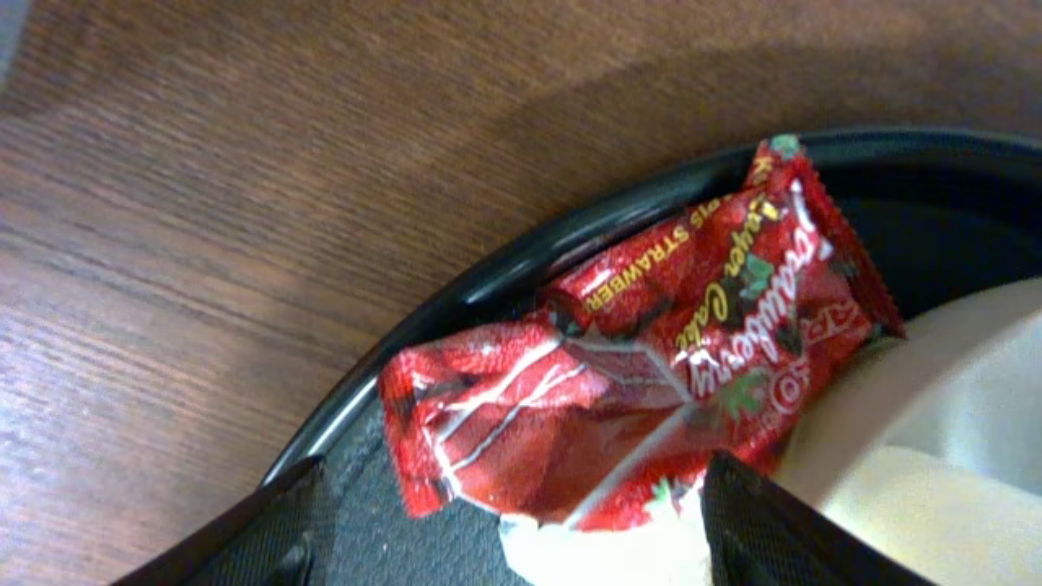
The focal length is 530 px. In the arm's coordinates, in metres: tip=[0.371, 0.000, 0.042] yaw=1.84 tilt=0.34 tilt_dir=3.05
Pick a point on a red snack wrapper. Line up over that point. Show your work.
Red snack wrapper: pixel (562, 412)
Going straight down, the gripper lands at: (504, 430)
Gap right in the picture ≈ 0.014 m
Gap up in the picture ≈ 0.005 m
Picture right, in the arm's axes = (cos(yaw), sin(yaw)) = (cos(1.84), sin(1.84)) = (-0.266, 0.964)
Picture up, in the arm's axes = (-sin(yaw), cos(yaw)) = (-0.964, -0.266)
Move = gap right * picture right + gap up * picture up = 0.014 * (-0.266, 0.964) + 0.005 * (-0.964, -0.266) = (-0.009, 0.012) m
Goal = tip + move = (0.371, 0.000) + (-0.009, 0.012) = (0.362, 0.012) m
Length of the move = sqrt((-0.009)^2 + 0.012^2) = 0.015 m
Lined up before the move (within 0.02 m)? 0.015 < 0.02, so yes
